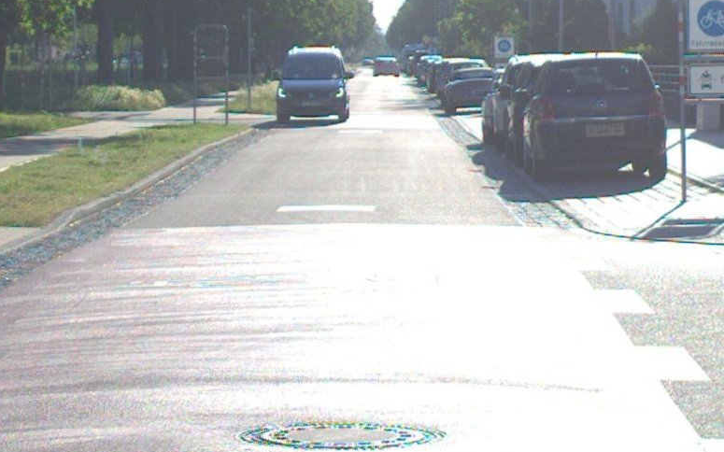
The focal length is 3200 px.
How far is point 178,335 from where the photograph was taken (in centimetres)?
1763

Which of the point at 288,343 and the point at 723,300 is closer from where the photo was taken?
the point at 288,343

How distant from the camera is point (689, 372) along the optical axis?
1587 cm

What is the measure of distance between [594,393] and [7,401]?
2731mm

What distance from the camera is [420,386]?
15.2 meters

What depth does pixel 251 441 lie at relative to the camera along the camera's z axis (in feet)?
43.0

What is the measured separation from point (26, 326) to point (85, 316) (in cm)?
69

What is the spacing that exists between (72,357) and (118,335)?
3.78ft

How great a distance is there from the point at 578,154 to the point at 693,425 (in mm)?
26798

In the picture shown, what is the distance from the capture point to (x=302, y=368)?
1593 cm

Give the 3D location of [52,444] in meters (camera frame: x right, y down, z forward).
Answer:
(-1.26, 0.88, 13.18)

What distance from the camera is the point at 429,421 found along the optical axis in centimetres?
1357

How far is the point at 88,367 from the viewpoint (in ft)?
53.1

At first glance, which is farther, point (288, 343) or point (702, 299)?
point (702, 299)

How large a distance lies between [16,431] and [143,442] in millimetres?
839

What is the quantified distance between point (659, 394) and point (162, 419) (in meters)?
2.53

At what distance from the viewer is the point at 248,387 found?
1505 centimetres

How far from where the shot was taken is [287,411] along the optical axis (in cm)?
1421

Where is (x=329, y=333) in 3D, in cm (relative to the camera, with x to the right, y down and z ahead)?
(-18, 58, 1749)

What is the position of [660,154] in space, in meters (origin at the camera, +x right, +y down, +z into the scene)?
(3.78, -0.90, 40.53)
